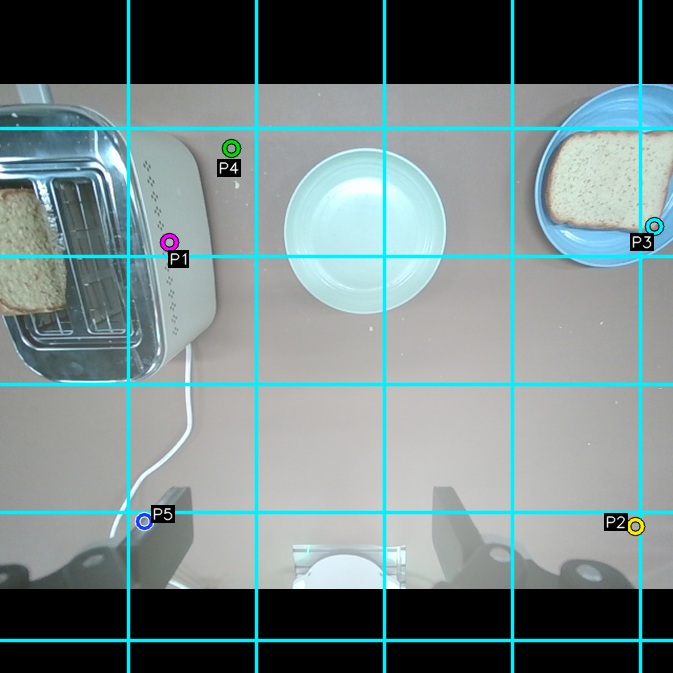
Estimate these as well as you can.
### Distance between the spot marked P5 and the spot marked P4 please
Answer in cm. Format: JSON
{"value_cm": 48.1}

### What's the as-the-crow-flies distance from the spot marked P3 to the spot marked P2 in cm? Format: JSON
{"value_cm": 48.8}

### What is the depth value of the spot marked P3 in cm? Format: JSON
{"value_cm": 48.6}

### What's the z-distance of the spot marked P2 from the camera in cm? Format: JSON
{"value_cm": 66.3}

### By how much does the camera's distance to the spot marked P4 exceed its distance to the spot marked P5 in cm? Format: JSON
{"value_cm": 37.5}

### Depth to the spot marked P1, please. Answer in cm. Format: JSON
{"value_cm": 40.7}

